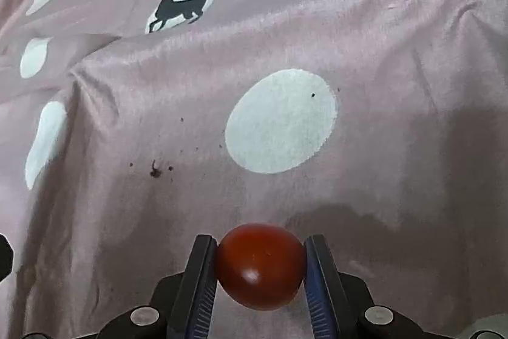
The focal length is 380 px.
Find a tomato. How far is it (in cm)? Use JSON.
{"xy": [260, 260], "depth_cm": 10.7}
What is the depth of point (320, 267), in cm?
10.1
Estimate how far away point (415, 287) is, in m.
0.140
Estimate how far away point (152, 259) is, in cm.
19.6
